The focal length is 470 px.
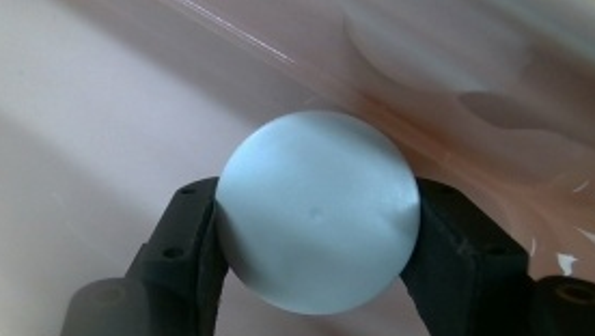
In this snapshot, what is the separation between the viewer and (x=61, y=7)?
6.03 inches

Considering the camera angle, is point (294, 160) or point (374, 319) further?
point (374, 319)

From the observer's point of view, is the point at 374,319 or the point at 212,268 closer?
the point at 212,268

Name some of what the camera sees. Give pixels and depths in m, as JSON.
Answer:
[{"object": "pale round ball", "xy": [315, 212], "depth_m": 0.089}]

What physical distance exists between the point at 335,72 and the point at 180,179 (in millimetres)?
63

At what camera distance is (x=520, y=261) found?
0.238ft

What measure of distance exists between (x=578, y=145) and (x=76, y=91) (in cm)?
16.4

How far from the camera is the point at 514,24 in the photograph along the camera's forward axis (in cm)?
14.6

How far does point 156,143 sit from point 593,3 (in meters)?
0.14

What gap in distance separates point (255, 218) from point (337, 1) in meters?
0.09

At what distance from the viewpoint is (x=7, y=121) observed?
15.9 cm

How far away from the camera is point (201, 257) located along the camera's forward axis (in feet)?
0.25

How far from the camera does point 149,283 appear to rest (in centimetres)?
7.1

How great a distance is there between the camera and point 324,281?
89mm

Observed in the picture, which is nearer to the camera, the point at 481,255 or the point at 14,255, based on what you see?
the point at 481,255

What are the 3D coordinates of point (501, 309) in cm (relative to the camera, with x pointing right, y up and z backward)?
(3.2, -2.2, -7.4)

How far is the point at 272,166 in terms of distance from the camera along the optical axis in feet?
0.30

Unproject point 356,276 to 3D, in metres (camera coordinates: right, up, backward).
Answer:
(0.011, -0.021, -0.089)
